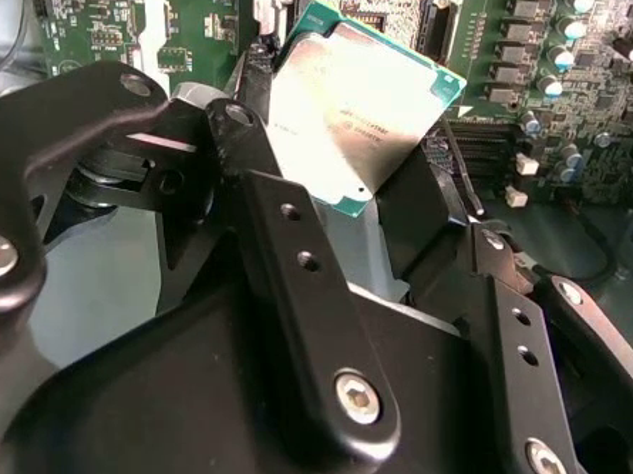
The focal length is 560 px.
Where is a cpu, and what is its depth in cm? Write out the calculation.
Pixel: (364, 108)
Edges: (271, 75), (411, 149)
Span in the image = √((411 − 271)² + (149 − 75)²) = 158 px
Actual span ≈ 4.1 cm
Distance from the camera = focal length × actual span ÷ span in the image = 560 × 4.1 ÷ 158 = 14.5 cm
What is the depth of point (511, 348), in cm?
8.4
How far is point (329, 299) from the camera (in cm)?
7.5
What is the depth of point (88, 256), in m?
0.25
